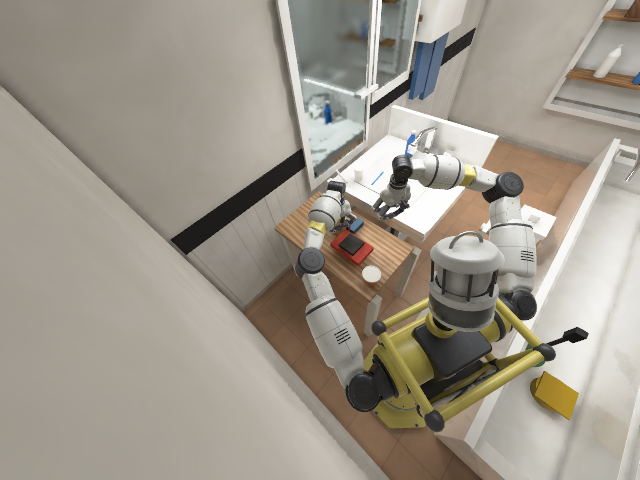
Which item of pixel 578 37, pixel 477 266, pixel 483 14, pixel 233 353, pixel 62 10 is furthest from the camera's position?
pixel 483 14

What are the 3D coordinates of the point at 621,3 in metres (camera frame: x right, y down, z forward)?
(2.615, -2.051, 2.116)

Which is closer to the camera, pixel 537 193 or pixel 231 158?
pixel 231 158

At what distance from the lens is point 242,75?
4.019 feet

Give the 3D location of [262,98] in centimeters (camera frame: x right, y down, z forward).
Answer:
(-32.2, -79.3, 136.7)

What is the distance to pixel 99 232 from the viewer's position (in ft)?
1.311

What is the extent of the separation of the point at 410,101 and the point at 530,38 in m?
1.491

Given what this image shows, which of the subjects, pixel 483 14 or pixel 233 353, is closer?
pixel 233 353

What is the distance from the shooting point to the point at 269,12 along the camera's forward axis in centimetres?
116.6

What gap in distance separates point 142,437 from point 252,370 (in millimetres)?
475

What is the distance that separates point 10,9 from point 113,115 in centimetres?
31.8

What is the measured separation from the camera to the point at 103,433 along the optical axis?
124mm

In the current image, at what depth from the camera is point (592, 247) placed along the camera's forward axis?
221.5cm

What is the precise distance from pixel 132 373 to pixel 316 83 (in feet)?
5.678

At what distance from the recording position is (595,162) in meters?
2.481

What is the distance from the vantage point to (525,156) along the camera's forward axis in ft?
10.479

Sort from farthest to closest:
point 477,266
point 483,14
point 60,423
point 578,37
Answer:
point 483,14 > point 578,37 > point 477,266 > point 60,423

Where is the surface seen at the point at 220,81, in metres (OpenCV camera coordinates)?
(-0.476, -0.758, 1.166)

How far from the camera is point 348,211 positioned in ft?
4.671

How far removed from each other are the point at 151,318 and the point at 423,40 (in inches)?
105.15

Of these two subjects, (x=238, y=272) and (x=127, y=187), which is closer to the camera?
(x=127, y=187)

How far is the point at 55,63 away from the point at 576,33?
403.8 cm

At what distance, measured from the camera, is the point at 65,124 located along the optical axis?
87.1 centimetres
